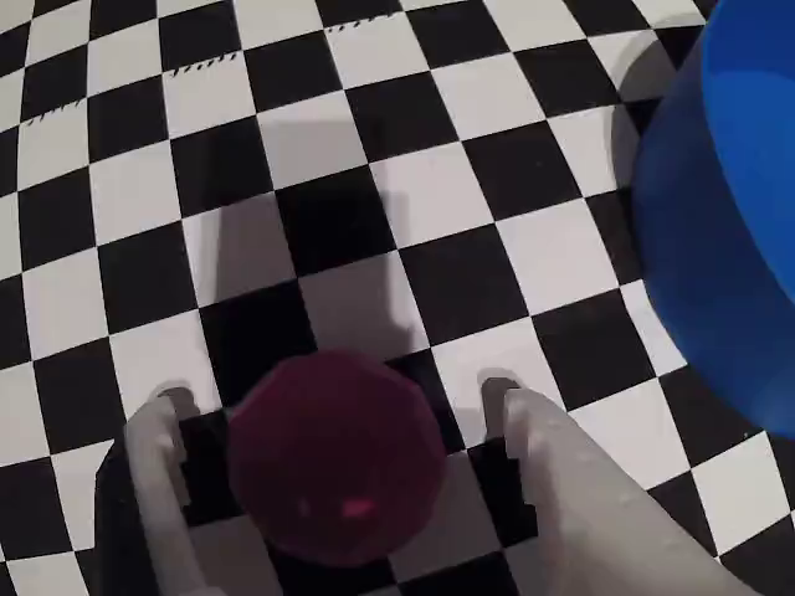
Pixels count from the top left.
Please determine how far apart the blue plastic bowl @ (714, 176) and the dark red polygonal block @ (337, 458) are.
approximately 7.2 centimeters
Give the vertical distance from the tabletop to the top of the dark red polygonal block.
approximately 2.9 centimeters
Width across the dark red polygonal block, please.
approximately 3.2 centimeters
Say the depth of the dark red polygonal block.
approximately 9.0 centimeters
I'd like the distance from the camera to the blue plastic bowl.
approximately 10.0 centimeters
